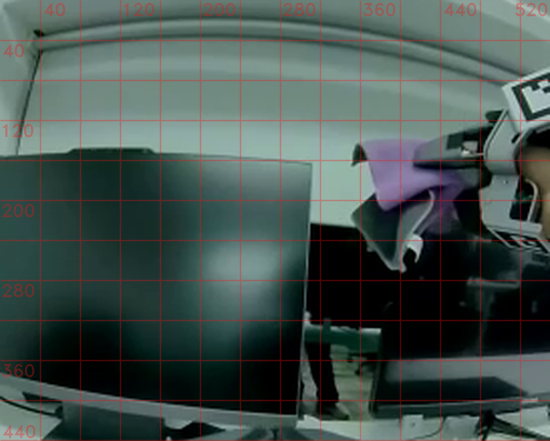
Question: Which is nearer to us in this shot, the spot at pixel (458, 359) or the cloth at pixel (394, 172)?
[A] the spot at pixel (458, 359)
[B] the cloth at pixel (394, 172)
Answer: [B] the cloth at pixel (394, 172)

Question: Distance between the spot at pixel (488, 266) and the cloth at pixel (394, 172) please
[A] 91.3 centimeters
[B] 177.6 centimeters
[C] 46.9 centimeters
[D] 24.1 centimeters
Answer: [D] 24.1 centimeters

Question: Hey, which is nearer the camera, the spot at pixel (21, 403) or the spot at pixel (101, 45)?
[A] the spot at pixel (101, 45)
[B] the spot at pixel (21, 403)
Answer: [B] the spot at pixel (21, 403)

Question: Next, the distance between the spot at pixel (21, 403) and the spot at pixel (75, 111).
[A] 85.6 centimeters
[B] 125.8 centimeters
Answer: [A] 85.6 centimeters

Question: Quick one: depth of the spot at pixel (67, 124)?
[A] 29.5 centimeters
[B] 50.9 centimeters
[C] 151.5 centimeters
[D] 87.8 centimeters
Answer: [D] 87.8 centimeters

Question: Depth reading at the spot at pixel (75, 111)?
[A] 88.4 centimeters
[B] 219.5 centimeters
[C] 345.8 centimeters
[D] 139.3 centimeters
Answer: [A] 88.4 centimeters

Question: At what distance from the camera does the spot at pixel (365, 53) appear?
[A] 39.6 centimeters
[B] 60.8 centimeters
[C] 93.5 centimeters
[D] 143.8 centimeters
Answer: [C] 93.5 centimeters

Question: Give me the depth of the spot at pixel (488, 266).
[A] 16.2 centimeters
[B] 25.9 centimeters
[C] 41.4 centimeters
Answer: [C] 41.4 centimeters

